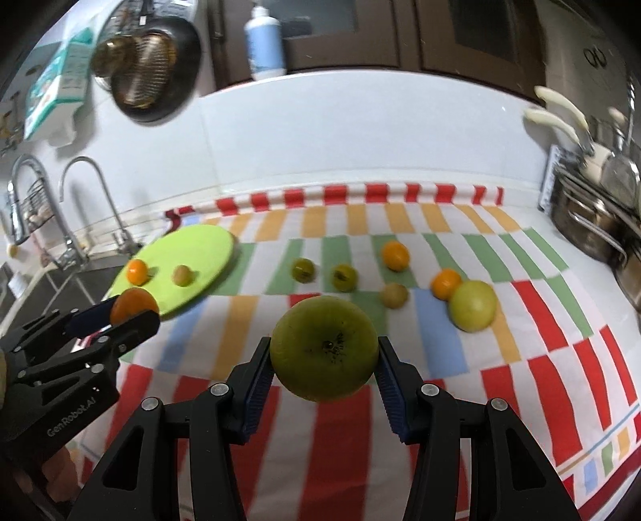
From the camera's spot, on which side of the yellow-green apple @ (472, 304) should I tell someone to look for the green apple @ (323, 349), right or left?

left

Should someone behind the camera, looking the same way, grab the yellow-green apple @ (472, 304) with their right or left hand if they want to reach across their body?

left

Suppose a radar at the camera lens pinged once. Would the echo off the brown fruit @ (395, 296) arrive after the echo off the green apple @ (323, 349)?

yes

